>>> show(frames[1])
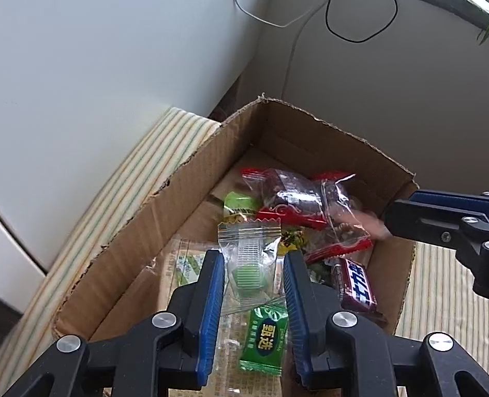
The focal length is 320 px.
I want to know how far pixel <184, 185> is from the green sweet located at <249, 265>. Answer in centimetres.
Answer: about 12.1 centimetres
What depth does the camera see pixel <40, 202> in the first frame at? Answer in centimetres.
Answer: about 18.9 centimetres
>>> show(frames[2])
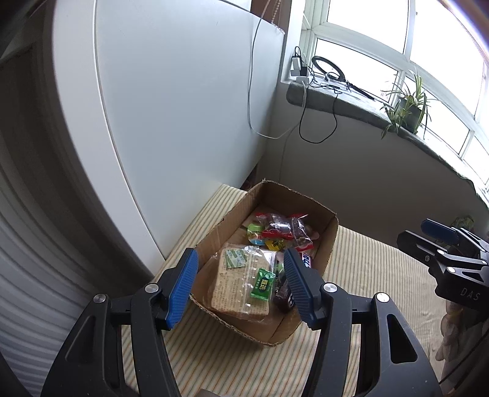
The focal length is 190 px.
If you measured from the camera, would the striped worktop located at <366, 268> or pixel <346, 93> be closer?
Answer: the striped worktop located at <366, 268>
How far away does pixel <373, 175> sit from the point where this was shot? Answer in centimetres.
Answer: about 61.0 centimetres
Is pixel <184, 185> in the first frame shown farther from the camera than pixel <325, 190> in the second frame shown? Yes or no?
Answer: no
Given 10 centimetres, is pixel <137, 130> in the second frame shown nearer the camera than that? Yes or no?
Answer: no
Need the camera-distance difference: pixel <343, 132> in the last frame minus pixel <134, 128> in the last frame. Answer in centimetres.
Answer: about 41.5 centimetres
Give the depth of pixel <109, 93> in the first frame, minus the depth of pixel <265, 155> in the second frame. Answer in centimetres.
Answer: -56.1 centimetres
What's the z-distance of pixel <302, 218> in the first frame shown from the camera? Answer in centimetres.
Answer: about 23.3 centimetres
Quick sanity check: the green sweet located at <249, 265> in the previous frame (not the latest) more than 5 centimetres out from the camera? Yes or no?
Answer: yes
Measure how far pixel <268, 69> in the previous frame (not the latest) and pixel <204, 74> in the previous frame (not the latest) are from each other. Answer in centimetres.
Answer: about 30.9 centimetres
